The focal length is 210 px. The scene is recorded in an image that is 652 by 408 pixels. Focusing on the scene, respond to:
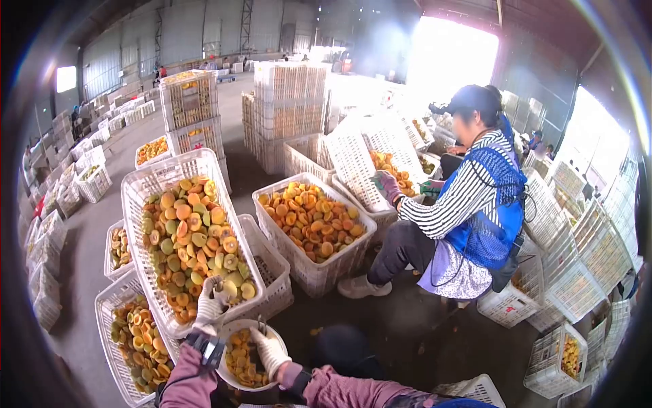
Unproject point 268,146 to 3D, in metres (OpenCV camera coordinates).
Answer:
(-0.489, -0.463, 1.434)

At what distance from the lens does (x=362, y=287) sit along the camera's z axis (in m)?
0.898

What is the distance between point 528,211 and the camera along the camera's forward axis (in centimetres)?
89.0

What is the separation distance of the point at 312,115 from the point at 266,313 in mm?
1313

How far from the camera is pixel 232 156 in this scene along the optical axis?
2.067 meters

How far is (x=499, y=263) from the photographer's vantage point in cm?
55.7

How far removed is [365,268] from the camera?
42.05 inches

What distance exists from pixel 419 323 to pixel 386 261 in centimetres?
46.3

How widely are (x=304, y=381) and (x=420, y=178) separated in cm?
109.7

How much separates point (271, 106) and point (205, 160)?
2.556 feet

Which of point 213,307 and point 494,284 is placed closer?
point 213,307

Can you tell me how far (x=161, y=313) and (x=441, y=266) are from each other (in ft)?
2.867

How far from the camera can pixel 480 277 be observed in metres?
0.563

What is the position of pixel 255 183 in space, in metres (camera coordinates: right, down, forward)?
(-0.583, -0.188, 1.453)

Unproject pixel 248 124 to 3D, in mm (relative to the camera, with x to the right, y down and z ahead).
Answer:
(-770, -757, 1637)

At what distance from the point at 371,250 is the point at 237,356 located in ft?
2.712

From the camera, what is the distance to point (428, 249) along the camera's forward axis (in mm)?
601

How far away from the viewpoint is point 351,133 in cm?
94.3

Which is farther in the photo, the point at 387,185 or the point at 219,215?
the point at 387,185

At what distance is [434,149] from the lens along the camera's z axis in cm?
207.3
